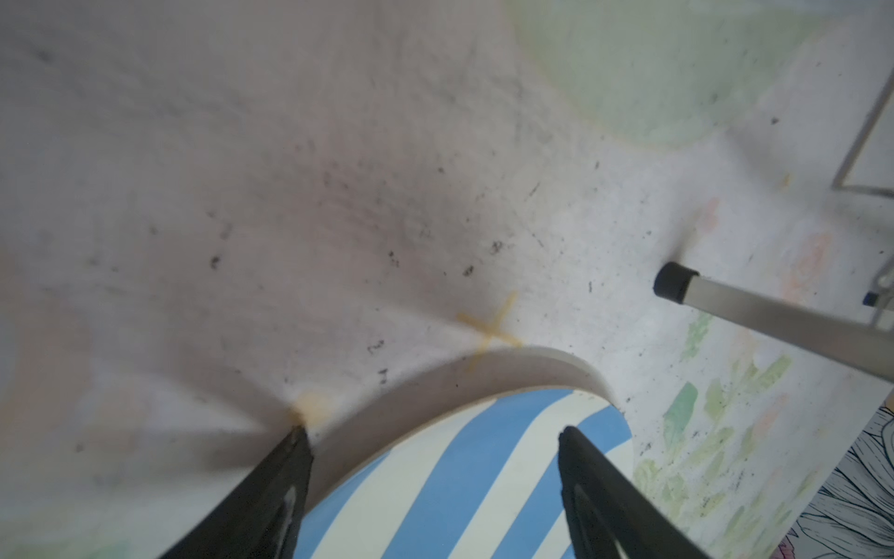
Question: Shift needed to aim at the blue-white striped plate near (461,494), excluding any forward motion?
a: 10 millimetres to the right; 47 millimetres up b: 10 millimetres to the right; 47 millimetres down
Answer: b

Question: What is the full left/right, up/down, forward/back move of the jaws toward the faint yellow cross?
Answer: 18 millimetres to the right; 20 millimetres up; 30 millimetres forward

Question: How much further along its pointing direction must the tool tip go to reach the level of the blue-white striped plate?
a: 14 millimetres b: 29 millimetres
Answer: a

